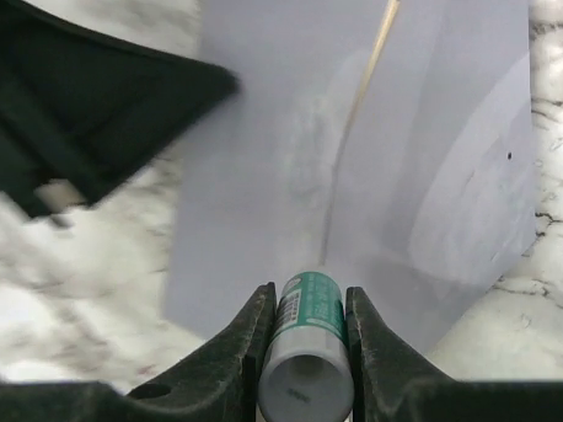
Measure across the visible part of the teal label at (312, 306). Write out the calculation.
Real span ≈ 1.7 cm
Edges: (280, 303), (342, 309)
Apparent span = √((342 - 280)² + (309 - 303)²) = 62 px
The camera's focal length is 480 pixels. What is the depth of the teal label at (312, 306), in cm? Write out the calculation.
Distance = focal length · real span / apparent span = 480 · 1.7 / 62 = 13.2 cm
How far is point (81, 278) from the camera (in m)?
0.293
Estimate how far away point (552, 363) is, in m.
0.189
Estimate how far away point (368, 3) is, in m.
0.191
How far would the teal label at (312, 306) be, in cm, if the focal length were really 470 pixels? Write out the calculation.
Distance = focal length · real span / apparent span = 470 · 1.7 / 62 = 12.9 cm
